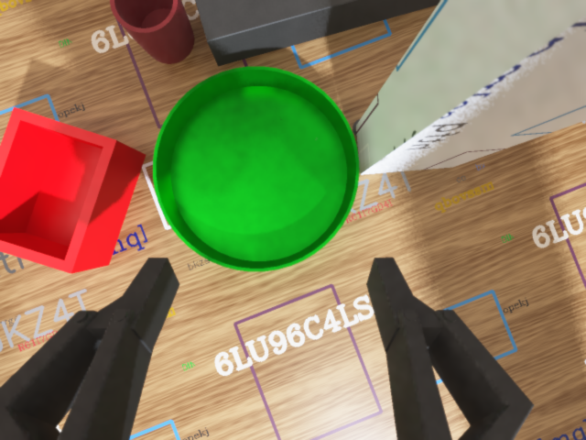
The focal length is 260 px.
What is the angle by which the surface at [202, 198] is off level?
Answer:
Approx. 0 degrees
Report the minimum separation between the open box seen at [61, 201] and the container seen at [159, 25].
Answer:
Approx. 6.2 cm
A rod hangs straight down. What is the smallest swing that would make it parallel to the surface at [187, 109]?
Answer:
Approx. 10 degrees
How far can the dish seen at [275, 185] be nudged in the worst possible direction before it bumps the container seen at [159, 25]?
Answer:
Approx. 3.0 cm
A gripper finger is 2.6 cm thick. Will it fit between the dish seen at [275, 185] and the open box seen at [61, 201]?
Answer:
No
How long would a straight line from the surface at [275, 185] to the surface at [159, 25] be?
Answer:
Approx. 11.2 cm
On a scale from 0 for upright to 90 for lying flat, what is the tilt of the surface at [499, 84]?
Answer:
Approx. 0 degrees
